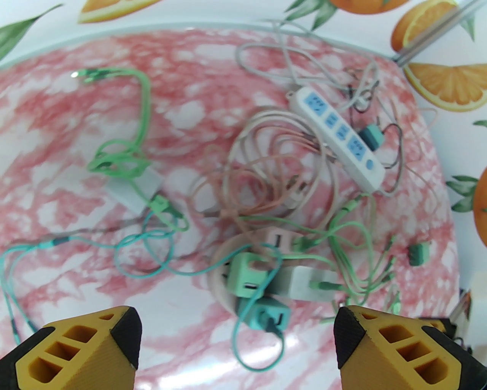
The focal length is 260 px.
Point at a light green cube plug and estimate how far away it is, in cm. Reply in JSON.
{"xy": [243, 278], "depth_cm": 21.4}
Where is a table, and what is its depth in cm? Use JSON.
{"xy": [56, 153], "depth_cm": 25.1}
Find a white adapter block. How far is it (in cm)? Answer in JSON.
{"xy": [300, 284], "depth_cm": 21.6}
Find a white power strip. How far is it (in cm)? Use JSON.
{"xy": [336, 133], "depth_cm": 34.4}
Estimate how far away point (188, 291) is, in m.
0.27
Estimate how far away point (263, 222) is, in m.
0.31
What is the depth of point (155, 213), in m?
0.28
